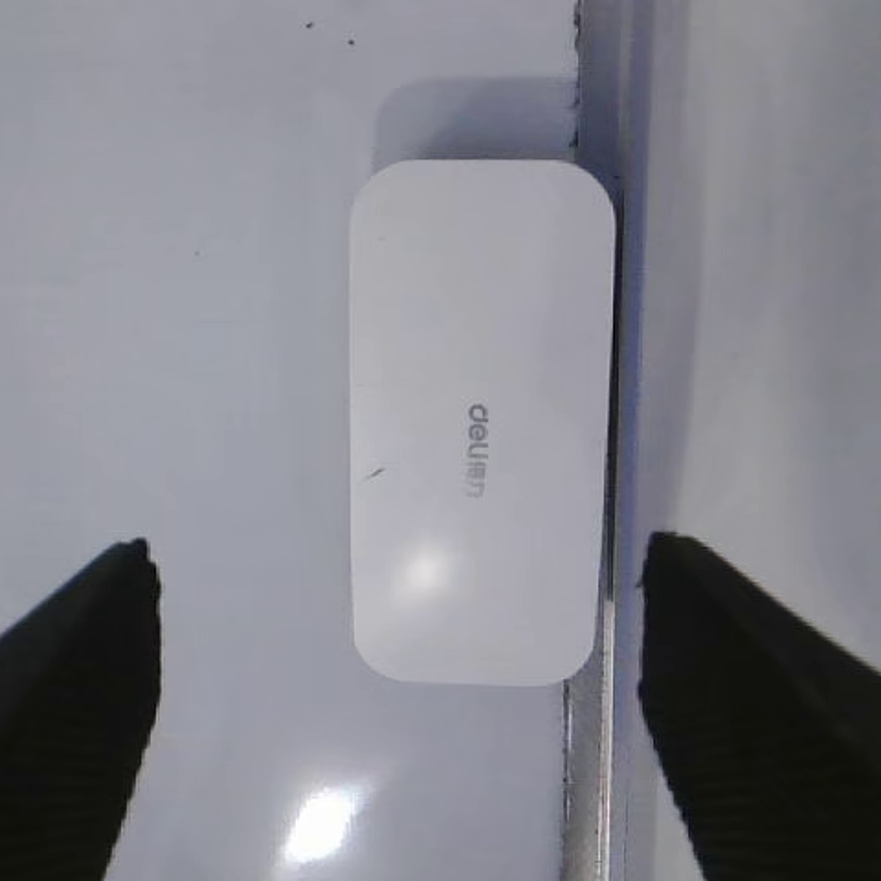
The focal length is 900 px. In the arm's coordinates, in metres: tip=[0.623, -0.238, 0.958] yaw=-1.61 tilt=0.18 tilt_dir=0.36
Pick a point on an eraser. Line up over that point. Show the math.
Eraser: pixel (483, 419)
Where the gripper would land: (416, 414)
Gap right in the picture ≈ 0.015 m
Gap up in the picture ≈ -0.001 m
Picture right, in the arm's axes = (cos(yaw), sin(yaw)) = (cos(-1.61), sin(-1.61)) = (-0.039, -0.999)
Picture up, in the arm's axes = (-sin(yaw), cos(yaw)) = (0.999, -0.039)
Move = gap right × picture right + gap up × picture up = 0.015 × (-0.039, -0.999) + (-0.001) × (0.999, -0.039) = (-0.002, -0.015) m
Goal = tip + move = (0.623, -0.238) + (-0.002, -0.015) = (0.621, -0.253) m
Length of the move = √((-0.002)² + (-0.015)²) = 0.015 m
Lined up already (within 0.02 m)? 0.015 < 0.02, so yes
